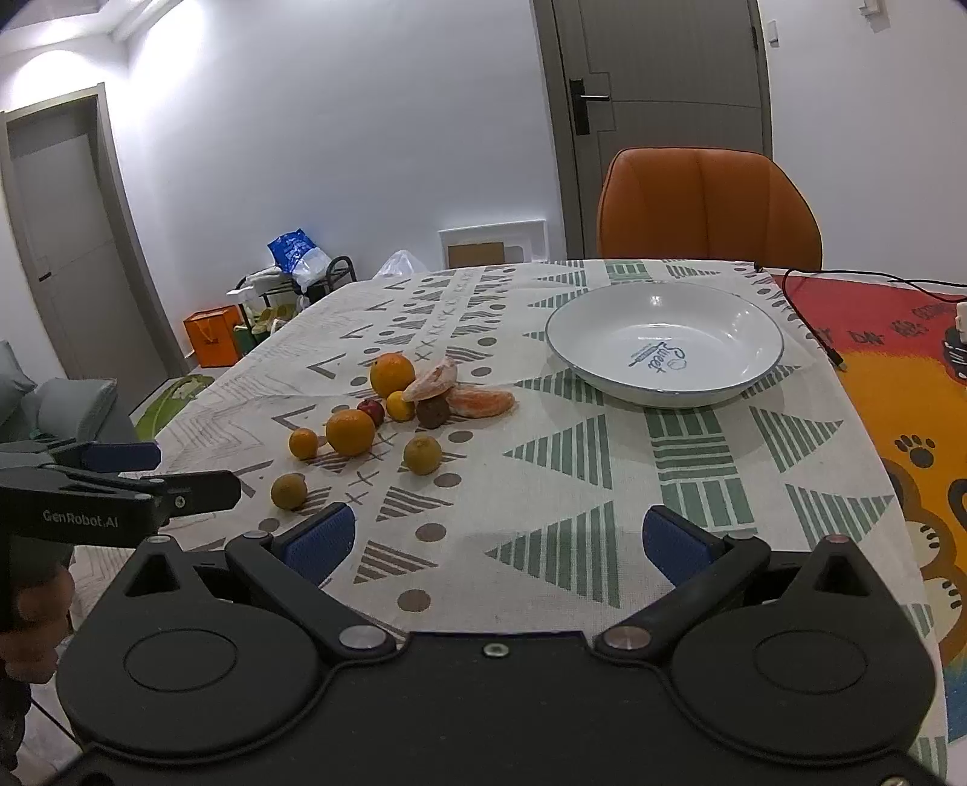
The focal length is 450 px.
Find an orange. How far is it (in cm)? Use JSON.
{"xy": [391, 375], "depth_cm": 38.3}
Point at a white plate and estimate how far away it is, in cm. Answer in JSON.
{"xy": [672, 345], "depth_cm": 39.8}
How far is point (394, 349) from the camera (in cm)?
46.7
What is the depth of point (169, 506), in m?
0.145
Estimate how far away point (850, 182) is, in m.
0.860
